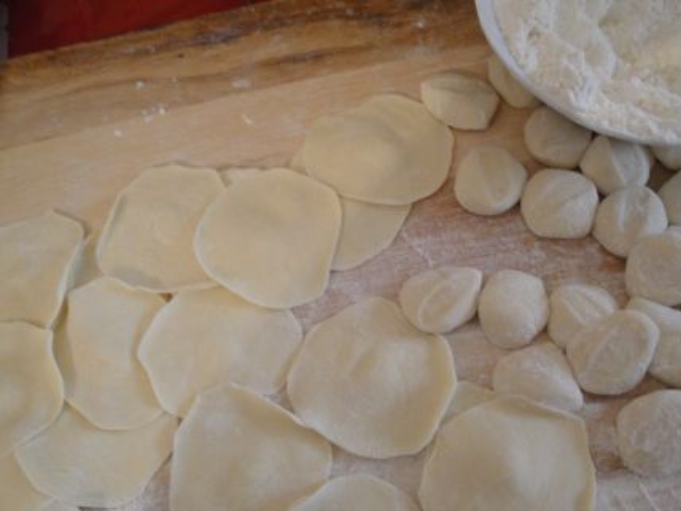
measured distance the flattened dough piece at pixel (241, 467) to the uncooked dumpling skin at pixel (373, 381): 7.7 centimeters
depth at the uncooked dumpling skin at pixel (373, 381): 56.2 centimeters
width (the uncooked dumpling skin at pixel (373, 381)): 7.8 centimeters
